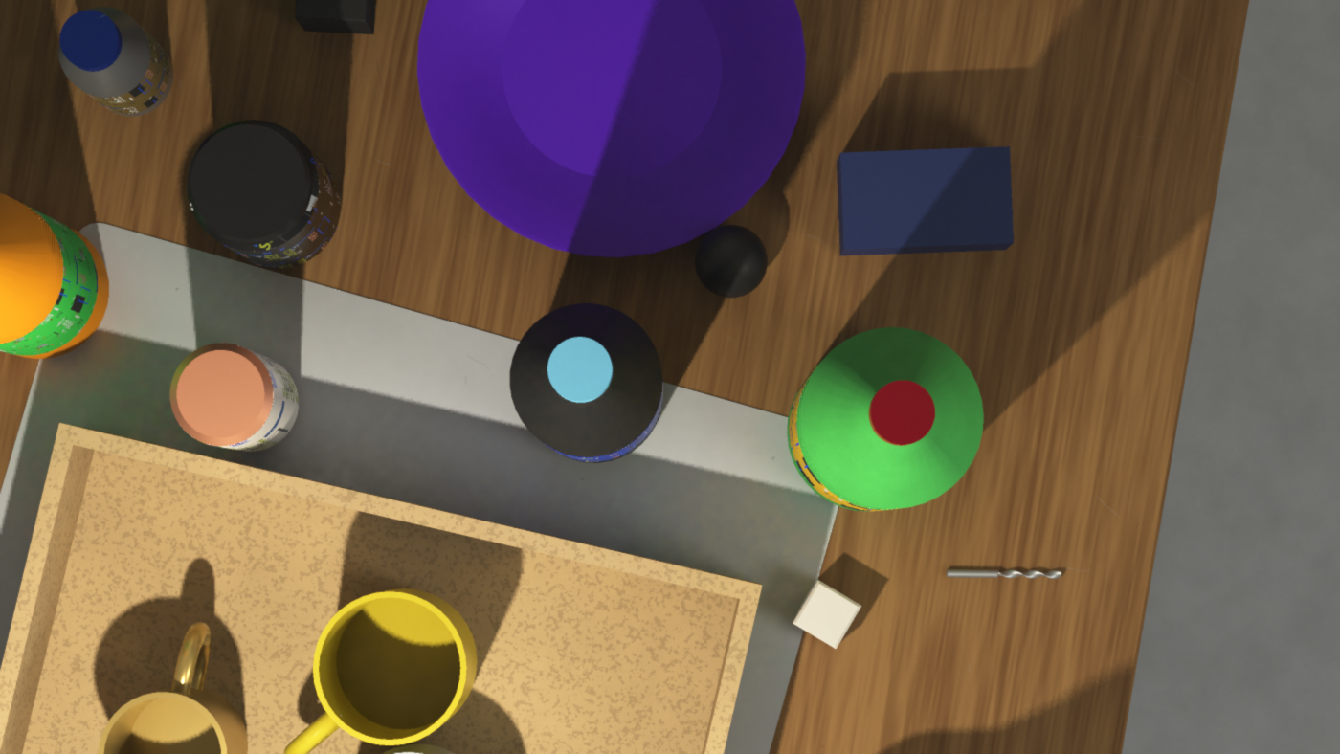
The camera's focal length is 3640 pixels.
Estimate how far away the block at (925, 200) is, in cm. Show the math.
Actual size ≈ 9.2 cm
Edge pixels: (838, 204), (1011, 198)
Size in the image = √((1011 - 838)² + (204 - 198)²) = 173 px
Distance = focal length × actual size / size in the image = 3640 × 9.2 / 173 = 193.6 cm
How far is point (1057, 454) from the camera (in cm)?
199.2
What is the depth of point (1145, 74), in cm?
200.1
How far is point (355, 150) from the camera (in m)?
2.00
